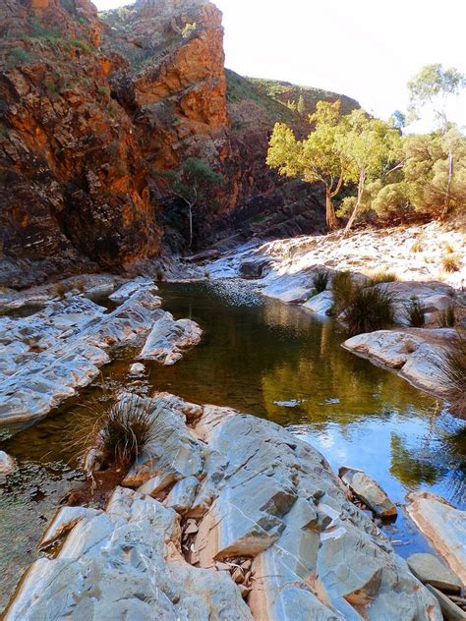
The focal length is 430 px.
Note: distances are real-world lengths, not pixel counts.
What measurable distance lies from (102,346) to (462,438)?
722cm

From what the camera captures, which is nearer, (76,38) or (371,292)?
(371,292)

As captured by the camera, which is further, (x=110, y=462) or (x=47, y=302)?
(x=47, y=302)

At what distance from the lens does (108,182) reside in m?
24.1

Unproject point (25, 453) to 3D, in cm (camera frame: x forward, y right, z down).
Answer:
(490, -236, 162)

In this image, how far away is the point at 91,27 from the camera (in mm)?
27578

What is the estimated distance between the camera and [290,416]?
6371 millimetres

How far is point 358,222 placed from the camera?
110 feet

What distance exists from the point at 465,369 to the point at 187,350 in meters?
5.62

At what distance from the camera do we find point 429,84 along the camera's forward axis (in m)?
25.9

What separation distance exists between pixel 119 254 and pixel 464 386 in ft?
68.9

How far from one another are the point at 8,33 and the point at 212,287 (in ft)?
54.6

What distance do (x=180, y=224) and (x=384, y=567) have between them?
126 feet

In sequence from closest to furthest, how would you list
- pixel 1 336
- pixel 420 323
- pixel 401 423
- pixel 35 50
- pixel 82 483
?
1. pixel 82 483
2. pixel 401 423
3. pixel 1 336
4. pixel 420 323
5. pixel 35 50

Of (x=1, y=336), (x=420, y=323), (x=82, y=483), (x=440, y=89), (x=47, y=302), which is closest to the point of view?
(x=82, y=483)

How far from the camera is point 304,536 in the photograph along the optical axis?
3.11m

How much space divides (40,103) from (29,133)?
1727 mm

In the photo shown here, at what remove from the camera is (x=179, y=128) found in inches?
1619

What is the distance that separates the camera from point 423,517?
396cm

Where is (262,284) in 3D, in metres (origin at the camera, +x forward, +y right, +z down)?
(23.47, 1.58, -1.42)

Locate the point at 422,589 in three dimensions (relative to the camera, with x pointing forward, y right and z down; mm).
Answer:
(2863, 1256, 1850)

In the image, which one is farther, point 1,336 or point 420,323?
point 420,323

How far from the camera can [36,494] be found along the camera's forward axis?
405 cm
